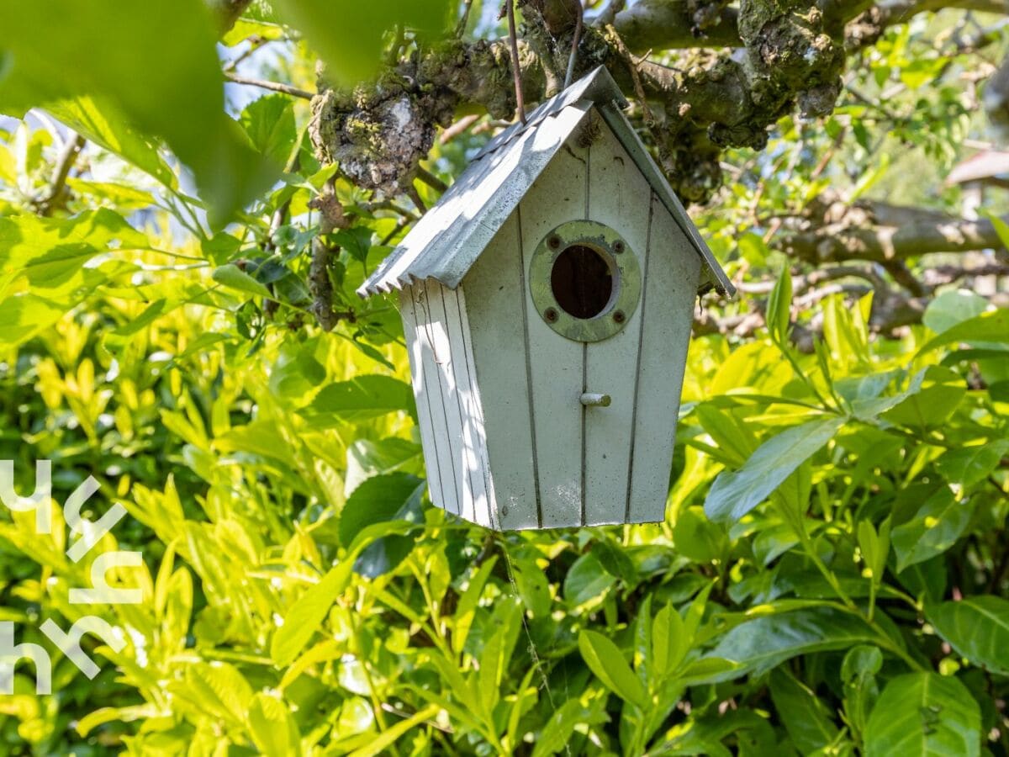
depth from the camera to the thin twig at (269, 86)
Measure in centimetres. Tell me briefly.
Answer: Around 87.1 centimeters.
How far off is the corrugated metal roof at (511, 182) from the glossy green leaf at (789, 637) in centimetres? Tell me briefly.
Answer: About 38.8 centimeters, straight-line.
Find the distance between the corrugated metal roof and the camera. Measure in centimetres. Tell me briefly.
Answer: Maybe 71.3 centimeters.
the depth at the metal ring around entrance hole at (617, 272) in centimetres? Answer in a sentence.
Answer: The metal ring around entrance hole at (617, 272) sits about 76.2 centimeters away.
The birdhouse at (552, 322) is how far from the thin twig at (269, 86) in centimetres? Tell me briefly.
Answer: Best guess: 25.9 centimeters.
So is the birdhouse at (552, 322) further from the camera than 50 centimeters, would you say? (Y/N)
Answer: Y.
